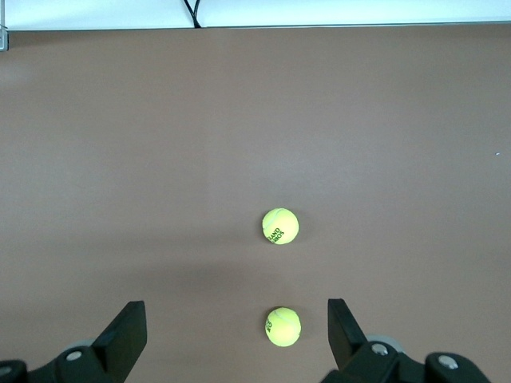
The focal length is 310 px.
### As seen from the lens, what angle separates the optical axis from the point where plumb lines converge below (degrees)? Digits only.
1

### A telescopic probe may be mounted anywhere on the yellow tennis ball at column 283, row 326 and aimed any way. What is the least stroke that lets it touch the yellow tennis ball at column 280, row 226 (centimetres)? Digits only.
12.3

